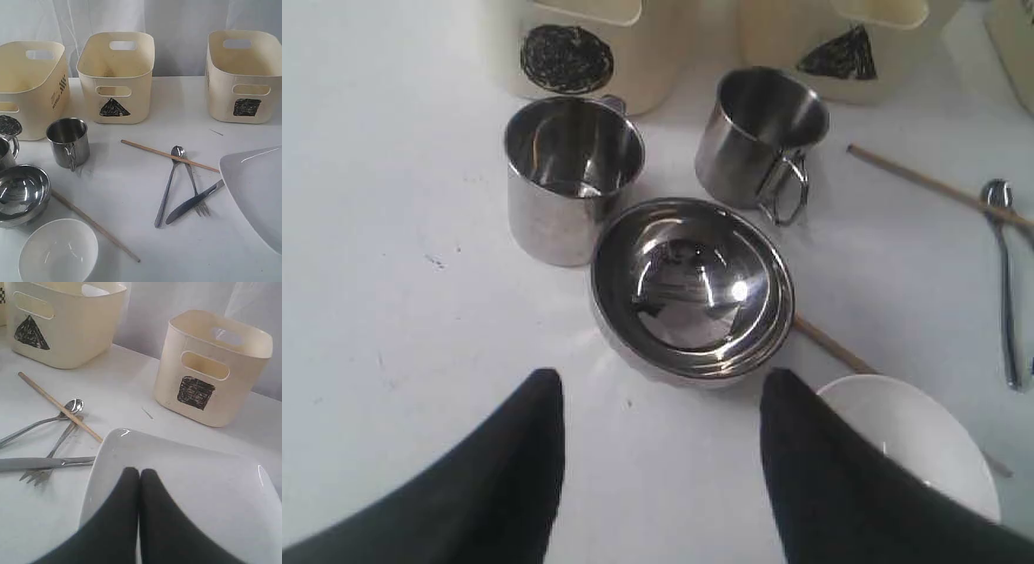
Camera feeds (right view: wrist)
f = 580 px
1. the steel bowl located at 692,288, width
Use meters. Just the number.
0.114
2. The steel bowl located at 692,288 — depth (meters)? Just the number.
0.347
